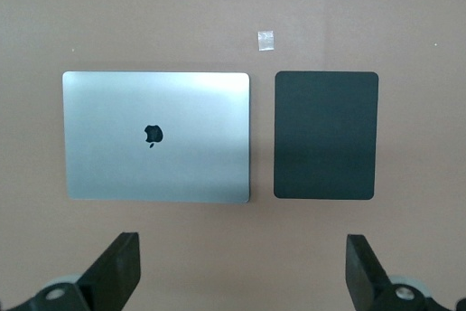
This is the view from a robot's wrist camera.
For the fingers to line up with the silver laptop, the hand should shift 17.5 centimetres to the left.
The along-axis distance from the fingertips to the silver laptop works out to 40.0 centimetres.
